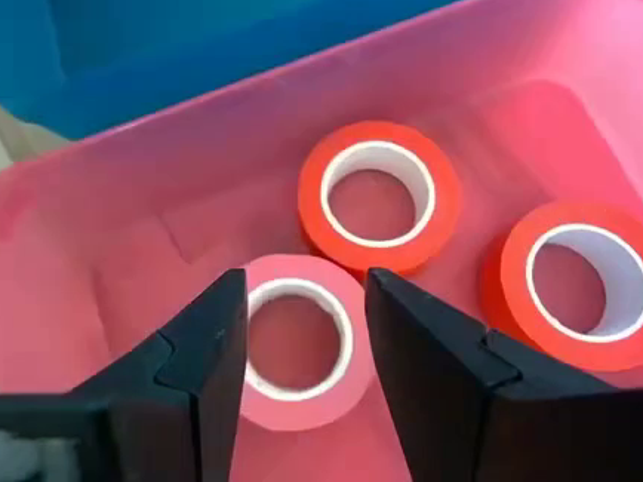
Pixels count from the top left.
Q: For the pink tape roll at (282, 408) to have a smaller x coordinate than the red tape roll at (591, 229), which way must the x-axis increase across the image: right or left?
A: Right.
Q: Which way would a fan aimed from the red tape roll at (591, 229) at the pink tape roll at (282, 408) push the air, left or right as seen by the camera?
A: Left.
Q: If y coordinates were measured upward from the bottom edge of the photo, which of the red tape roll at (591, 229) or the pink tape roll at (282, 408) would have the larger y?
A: The red tape roll.
